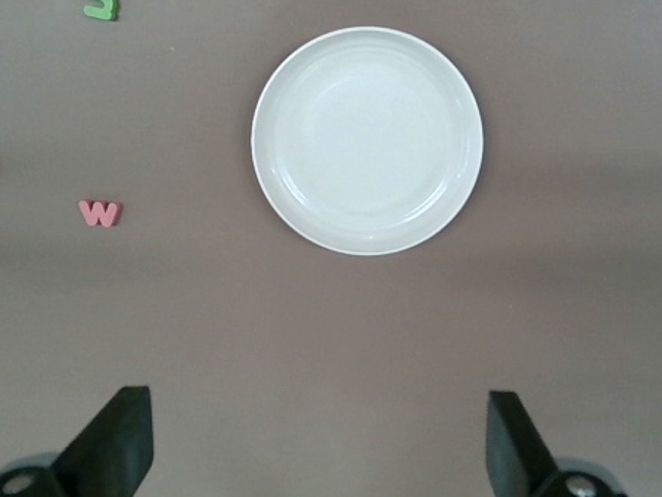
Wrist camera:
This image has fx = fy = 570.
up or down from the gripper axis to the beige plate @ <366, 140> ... up
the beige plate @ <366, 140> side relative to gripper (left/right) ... right
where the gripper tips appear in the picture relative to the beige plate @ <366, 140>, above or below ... below
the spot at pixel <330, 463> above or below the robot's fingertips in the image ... below
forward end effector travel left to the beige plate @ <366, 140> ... 35.6 centimetres
